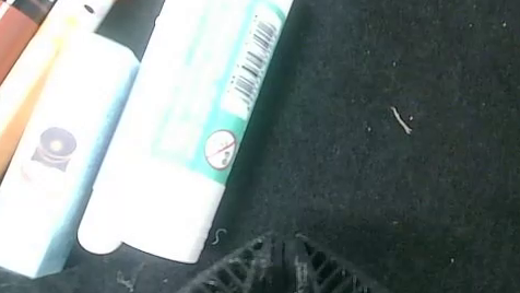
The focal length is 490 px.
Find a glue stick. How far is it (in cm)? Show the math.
Position in the image: (170, 156)
Edge pixels: (136, 81), (247, 122)
Span in pixels = √((247 − 136)² + (122 − 81)²) = 118 px
Actual span ≈ 3.0 cm
Depth = focal length × actual span ÷ span in pixels = 490 × 3.0 ÷ 118 = 12.5 cm
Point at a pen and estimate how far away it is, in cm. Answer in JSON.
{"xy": [9, 23], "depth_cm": 13.3}
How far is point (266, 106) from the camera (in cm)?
14.6
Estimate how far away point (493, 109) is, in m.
0.152
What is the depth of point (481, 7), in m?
0.154
